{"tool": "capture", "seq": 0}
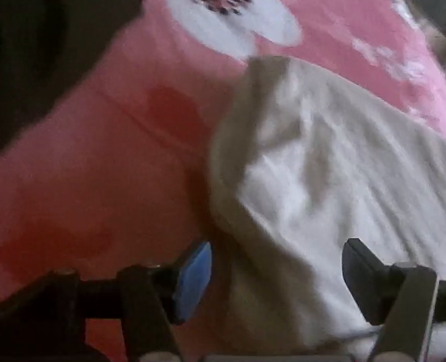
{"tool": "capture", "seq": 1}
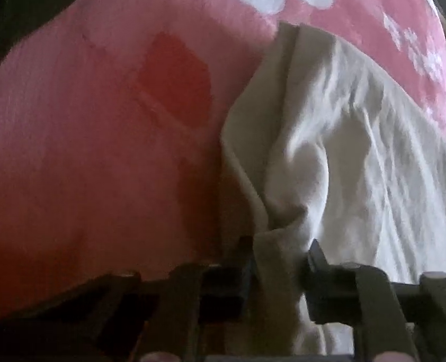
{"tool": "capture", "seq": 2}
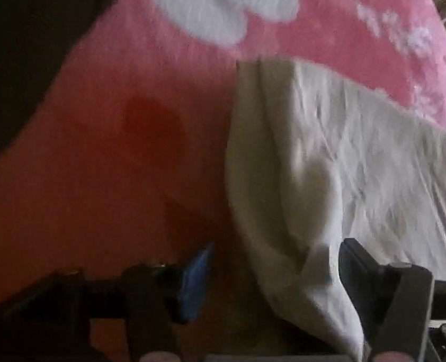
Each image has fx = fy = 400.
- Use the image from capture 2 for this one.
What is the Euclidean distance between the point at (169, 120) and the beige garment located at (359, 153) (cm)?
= 13
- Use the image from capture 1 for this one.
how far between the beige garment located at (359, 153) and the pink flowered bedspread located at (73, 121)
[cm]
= 15
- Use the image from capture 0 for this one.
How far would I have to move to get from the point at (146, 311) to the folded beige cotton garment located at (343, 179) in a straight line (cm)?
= 20
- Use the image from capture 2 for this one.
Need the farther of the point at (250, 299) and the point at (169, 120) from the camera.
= point at (169, 120)
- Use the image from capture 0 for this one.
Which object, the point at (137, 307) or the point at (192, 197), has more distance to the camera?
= point at (192, 197)
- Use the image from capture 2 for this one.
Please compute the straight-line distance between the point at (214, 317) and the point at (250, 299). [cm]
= 2
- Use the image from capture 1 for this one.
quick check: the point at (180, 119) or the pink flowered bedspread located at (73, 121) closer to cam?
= pink flowered bedspread located at (73, 121)
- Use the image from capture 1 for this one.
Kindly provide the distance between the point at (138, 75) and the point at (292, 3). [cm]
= 17
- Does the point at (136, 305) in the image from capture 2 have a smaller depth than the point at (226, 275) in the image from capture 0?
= Yes
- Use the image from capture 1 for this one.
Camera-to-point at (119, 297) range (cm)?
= 9
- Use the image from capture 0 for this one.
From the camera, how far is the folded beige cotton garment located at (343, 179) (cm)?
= 26
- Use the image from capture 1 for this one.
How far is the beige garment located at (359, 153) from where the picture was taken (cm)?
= 21
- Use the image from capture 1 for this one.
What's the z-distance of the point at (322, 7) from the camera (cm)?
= 31
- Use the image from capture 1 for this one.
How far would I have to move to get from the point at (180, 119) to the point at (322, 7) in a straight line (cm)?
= 20
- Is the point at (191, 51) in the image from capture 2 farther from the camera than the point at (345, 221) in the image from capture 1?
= Yes
